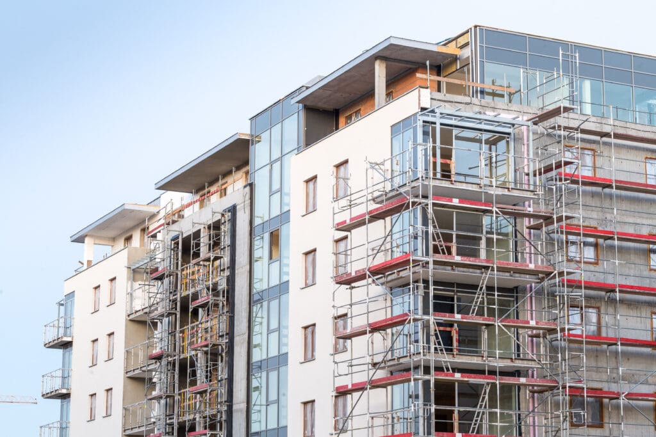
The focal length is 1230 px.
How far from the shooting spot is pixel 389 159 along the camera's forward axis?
39531 millimetres

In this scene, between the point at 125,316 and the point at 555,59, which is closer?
the point at 555,59

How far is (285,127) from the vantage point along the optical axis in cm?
4838

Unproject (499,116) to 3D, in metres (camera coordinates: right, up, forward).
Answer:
(5.47, 3.25, 39.25)

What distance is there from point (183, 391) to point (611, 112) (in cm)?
2104

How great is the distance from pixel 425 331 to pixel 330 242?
23.9 feet

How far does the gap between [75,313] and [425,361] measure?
33435 mm

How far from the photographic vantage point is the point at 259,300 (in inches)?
1875

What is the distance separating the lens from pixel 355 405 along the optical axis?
1511 inches

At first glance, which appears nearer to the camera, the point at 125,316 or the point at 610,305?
the point at 610,305

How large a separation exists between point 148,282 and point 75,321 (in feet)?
30.6

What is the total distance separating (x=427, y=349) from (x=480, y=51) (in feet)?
36.9

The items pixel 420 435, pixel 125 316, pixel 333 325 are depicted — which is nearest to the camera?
pixel 420 435

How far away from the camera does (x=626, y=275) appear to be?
130 ft

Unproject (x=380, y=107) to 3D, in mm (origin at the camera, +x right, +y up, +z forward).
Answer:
(1726, 3665, 40688)

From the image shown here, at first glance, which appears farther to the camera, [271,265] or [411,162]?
[271,265]

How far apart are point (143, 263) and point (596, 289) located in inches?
1020

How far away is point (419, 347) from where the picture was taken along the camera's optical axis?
36.5m

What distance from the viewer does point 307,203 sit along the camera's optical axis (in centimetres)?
4484

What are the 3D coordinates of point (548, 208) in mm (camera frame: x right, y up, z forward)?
(7002, 306, 39156)

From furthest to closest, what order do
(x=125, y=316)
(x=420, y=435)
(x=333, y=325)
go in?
1. (x=125, y=316)
2. (x=333, y=325)
3. (x=420, y=435)

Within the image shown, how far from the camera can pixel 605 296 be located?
3938 centimetres

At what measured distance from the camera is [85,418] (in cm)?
6150
